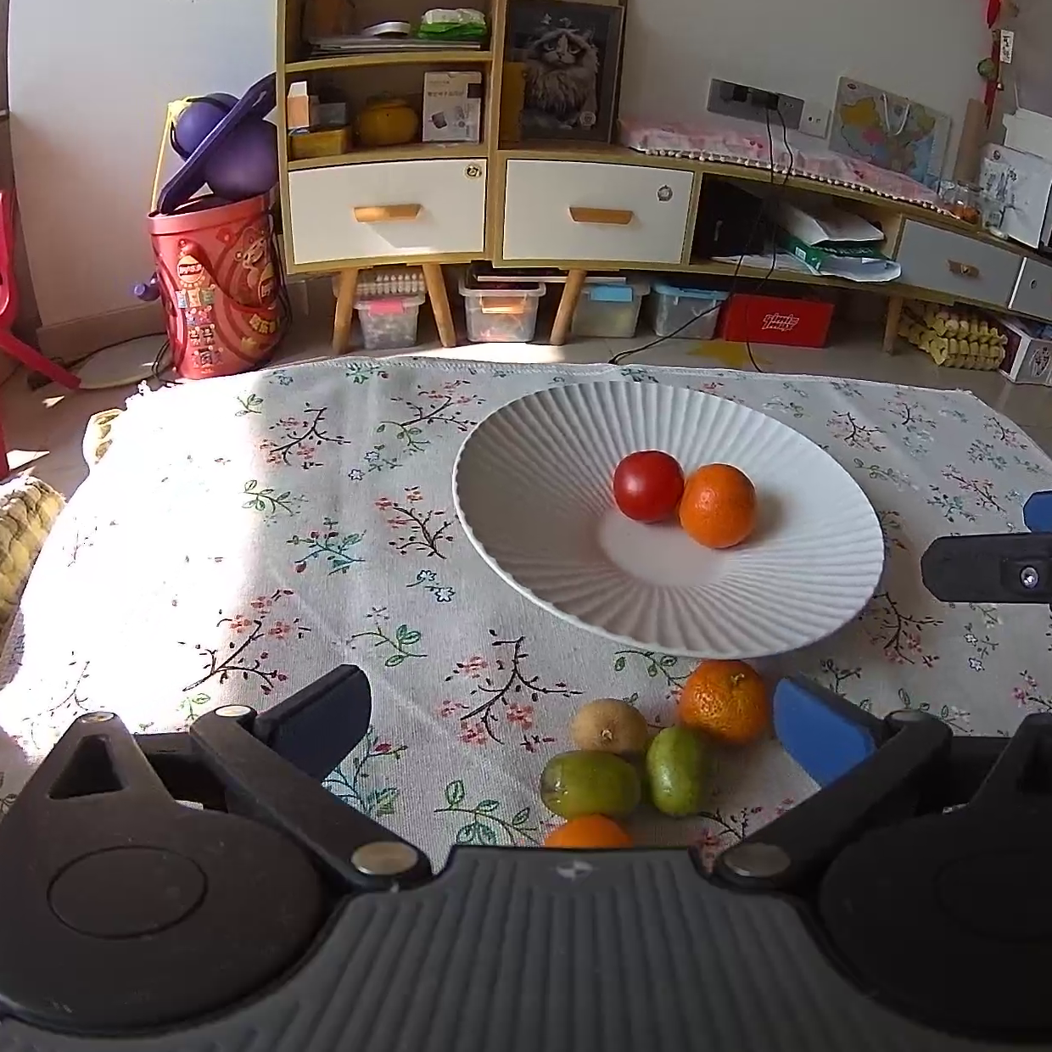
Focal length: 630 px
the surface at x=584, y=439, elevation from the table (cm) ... 2.4
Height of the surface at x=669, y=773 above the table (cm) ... 1.8
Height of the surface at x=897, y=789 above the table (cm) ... 14.2
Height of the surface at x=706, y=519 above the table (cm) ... 2.6
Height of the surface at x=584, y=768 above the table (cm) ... 2.1
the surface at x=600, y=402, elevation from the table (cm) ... 3.4
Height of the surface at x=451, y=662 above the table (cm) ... 0.0
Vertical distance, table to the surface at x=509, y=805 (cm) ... 0.0
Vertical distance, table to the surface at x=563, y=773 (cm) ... 1.9
